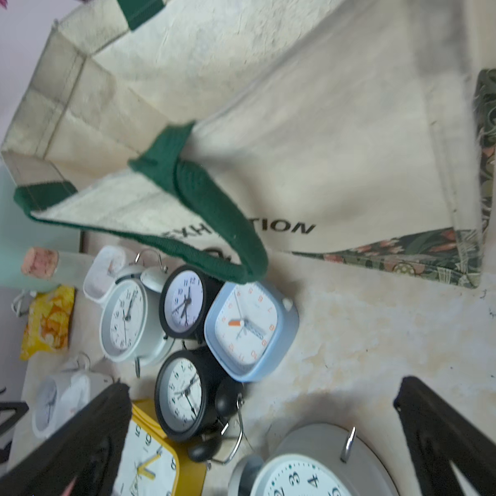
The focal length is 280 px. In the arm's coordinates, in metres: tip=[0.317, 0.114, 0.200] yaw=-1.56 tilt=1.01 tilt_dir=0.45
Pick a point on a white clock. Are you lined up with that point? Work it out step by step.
White clock: pixel (320, 463)
Going straight down, the gripper lands at: (388, 382)
Gap right in the image ≈ -0.046 m
Gap up in the image ≈ -0.051 m
Image right, in the arm's axes = (cos(yaw), sin(yaw)) = (cos(-1.56), sin(-1.56)) = (0.011, -1.000)
Image up, in the arm's axes = (-sin(yaw), cos(yaw)) = (1.000, 0.011)
Move = gap right × image right + gap up × image up = -0.046 × (0.011, -1.000) + (-0.051) × (1.000, 0.011) = (-0.052, 0.045) m
Target = tip + move = (0.317, 0.114) + (-0.052, 0.045) = (0.265, 0.159) m
Distance to move = √((-0.052)² + 0.045²) = 0.069 m
Lined up (within 0.02 m)? 0.069 ≥ 0.02, so no
